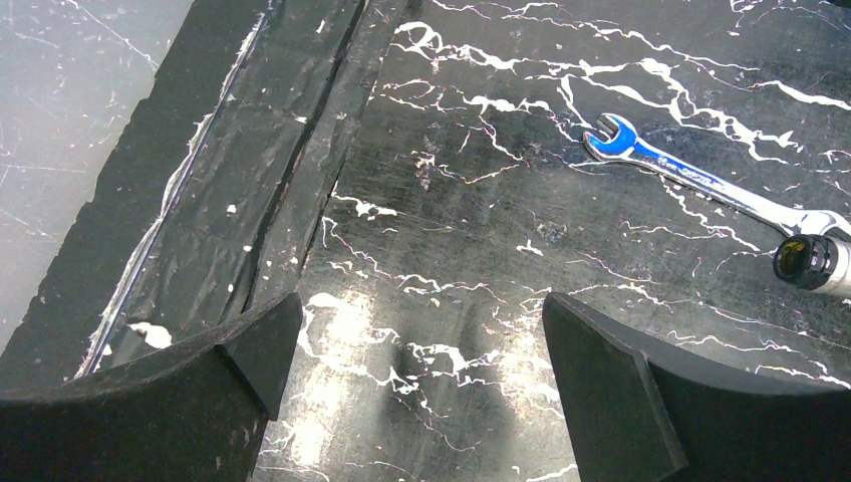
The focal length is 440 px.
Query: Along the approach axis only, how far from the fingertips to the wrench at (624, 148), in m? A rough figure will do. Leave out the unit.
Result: 0.15
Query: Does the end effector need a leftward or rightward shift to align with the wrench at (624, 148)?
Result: right
